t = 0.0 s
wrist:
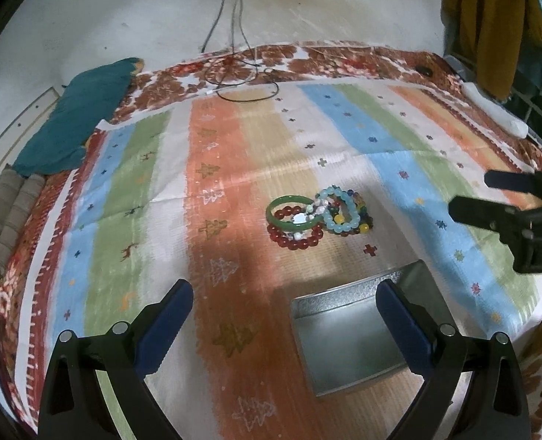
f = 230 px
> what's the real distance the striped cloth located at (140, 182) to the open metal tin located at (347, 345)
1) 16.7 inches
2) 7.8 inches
1
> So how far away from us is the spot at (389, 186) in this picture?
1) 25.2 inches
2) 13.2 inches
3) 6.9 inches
2
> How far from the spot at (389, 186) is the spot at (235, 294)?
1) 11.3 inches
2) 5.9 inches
1
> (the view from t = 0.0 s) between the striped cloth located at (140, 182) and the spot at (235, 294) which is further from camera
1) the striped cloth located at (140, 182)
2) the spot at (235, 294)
1
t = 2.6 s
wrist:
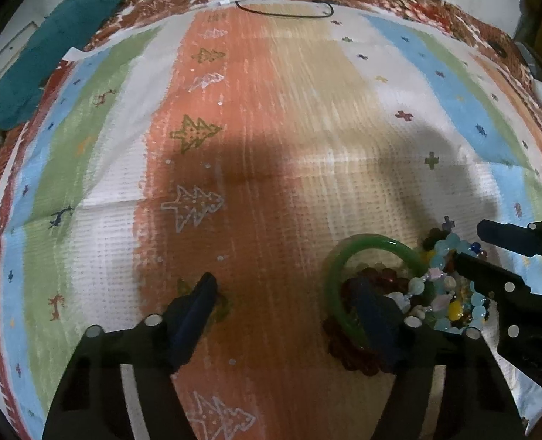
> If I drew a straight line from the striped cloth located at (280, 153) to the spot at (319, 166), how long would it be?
1.2 inches.
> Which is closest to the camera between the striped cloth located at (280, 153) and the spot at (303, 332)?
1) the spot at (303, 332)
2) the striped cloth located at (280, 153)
1
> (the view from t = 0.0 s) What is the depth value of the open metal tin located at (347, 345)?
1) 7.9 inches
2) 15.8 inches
1
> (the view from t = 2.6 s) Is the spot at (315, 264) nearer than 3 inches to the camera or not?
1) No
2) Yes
1
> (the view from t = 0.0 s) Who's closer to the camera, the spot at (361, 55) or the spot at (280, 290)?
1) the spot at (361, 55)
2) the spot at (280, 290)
2
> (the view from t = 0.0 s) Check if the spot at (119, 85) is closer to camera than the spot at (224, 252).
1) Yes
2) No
2
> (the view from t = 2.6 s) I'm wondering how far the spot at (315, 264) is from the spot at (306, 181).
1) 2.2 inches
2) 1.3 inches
1
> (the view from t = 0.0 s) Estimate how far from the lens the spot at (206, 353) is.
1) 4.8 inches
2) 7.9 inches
2
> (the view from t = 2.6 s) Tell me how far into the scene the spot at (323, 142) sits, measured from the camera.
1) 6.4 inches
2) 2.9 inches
1
